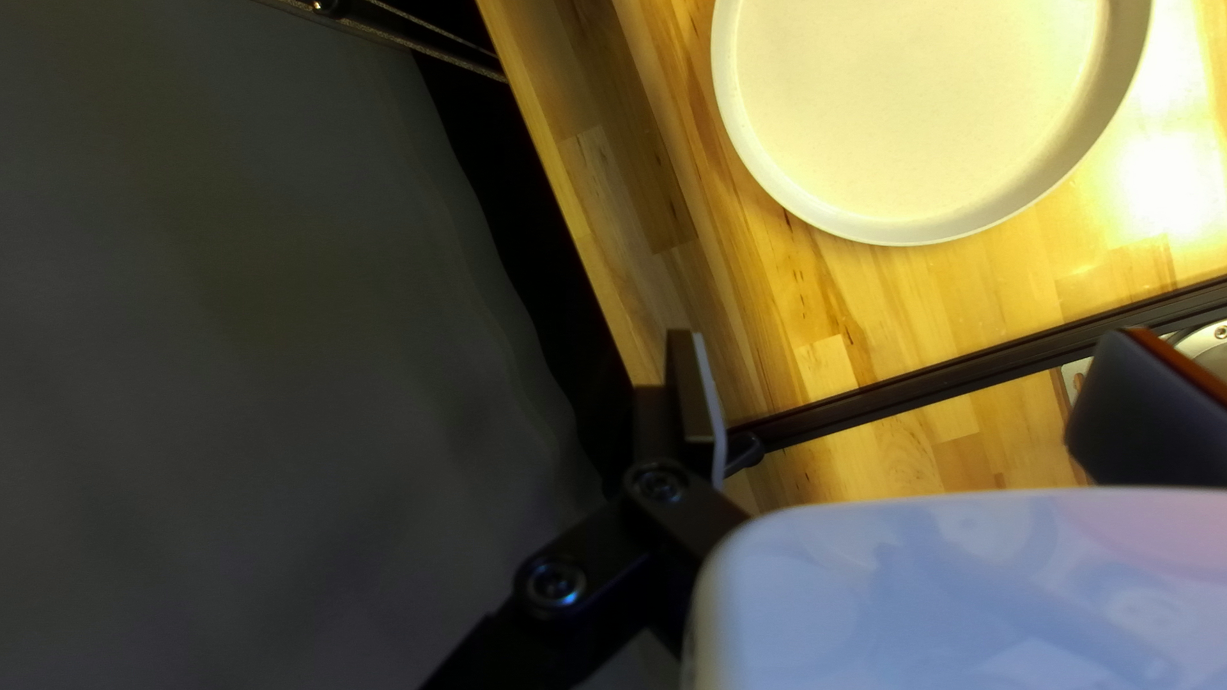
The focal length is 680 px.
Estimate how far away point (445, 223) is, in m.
0.580
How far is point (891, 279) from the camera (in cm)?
46.8
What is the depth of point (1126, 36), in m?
0.397
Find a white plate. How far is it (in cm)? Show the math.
Location: (918, 108)
Opposite edges: (724, 122), (1107, 122)
Apparent size = 1107 - 724 = 383 px
True size: about 22.5 cm
Depth = focal length * true size / apparent size = 680 * 22.5 / 383 = 39.9 cm
